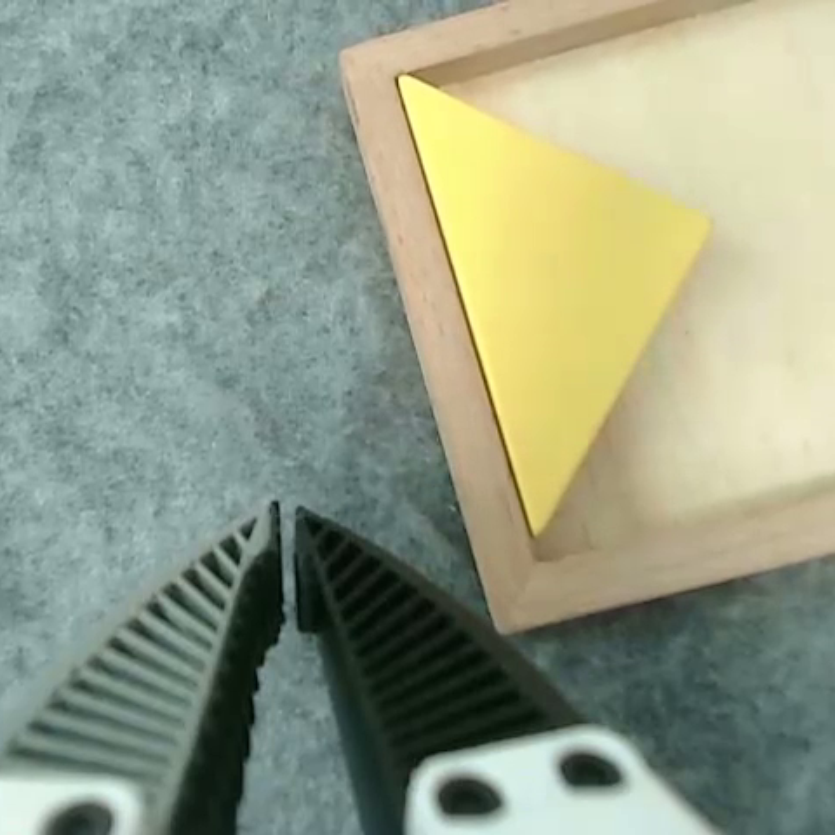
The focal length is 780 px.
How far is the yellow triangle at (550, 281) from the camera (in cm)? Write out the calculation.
True size ≈ 4.4 cm
Endpoints: (464, 307), (707, 235)
Size in pixels = √((707 − 464)² + (307 − 235)²) = 253 px
Depth = focal length × true size / size in pixels = 780 × 4.4 / 253 = 13.6 cm
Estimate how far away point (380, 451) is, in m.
0.141
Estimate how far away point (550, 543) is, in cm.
13.4
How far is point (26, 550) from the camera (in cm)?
14.3
